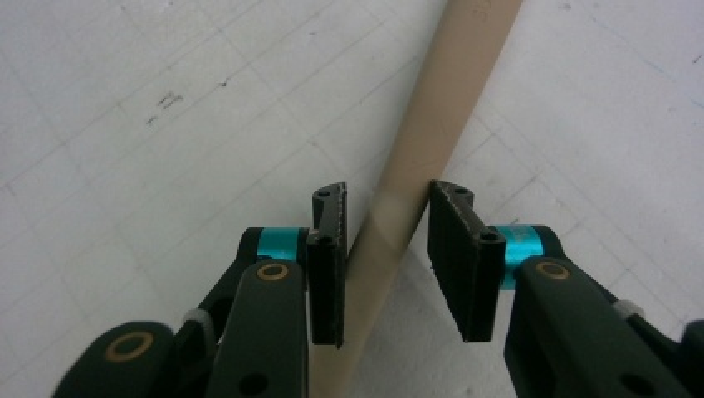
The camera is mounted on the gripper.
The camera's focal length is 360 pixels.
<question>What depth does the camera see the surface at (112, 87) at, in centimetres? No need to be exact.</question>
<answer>13 centimetres.</answer>
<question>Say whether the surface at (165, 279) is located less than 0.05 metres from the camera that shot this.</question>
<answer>No.</answer>
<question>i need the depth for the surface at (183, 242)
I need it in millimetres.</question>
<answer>118 millimetres.</answer>
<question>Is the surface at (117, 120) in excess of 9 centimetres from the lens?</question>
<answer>Yes.</answer>
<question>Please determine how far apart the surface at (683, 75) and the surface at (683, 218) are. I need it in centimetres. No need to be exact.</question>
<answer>5 centimetres.</answer>
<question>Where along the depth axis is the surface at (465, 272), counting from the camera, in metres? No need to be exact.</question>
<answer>0.07 metres.</answer>
